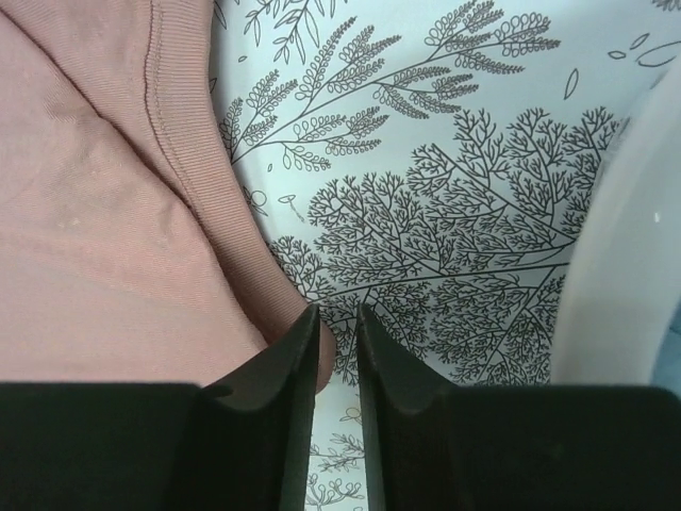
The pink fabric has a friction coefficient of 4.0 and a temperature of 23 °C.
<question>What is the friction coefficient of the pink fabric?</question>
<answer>It is 4.0</answer>
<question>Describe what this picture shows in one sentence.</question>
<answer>A piece of pink fabric lies on a white surface printed with black plant drawings, with the curved edge of a white object on the right and two dark gripper fingers at the bottom.</answer>
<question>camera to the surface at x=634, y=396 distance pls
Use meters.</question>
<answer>About 0.034 meters.</answer>
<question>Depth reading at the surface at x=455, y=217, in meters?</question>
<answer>About 0.134 meters.</answer>
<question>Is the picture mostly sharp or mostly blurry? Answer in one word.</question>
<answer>Sharp</answer>
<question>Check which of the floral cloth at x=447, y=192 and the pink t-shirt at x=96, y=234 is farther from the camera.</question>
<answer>The pink t-shirt.</answer>
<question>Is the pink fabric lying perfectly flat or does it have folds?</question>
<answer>It has folds</answer>
